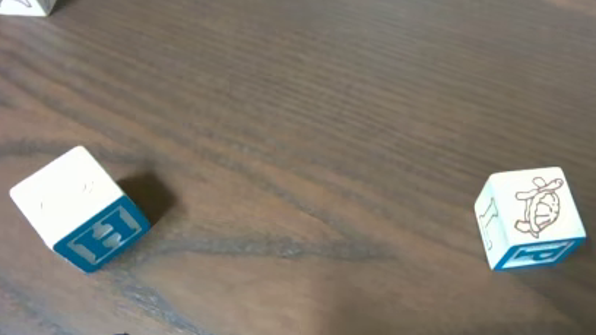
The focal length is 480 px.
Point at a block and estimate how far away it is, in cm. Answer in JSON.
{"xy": [88, 221], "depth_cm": 16.7}
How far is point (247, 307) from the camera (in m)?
0.184
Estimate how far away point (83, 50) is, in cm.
24.0
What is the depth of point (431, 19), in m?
0.260
